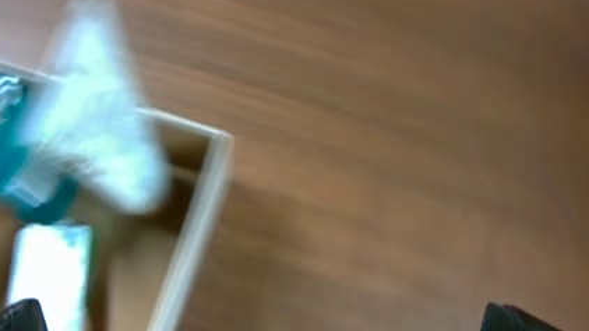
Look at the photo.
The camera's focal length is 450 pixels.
In this picture, how far from the camera is the surface at x=291, y=261 (m)? Return JSON.
=> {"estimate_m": 0.387}
In this picture, how far from the camera is the surface at x=163, y=285 (m)? Return JSON.
=> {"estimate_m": 0.368}
In this picture, how far from the camera is the surface at x=314, y=303 (m)? Return JSON.
=> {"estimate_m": 0.378}
In this picture, how far from the camera is the surface at x=377, y=231 (m)? Return JSON.
=> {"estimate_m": 0.405}
In this picture, how far from the camera is the surface at x=263, y=122 (m)? Return JSON.
=> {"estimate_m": 0.430}
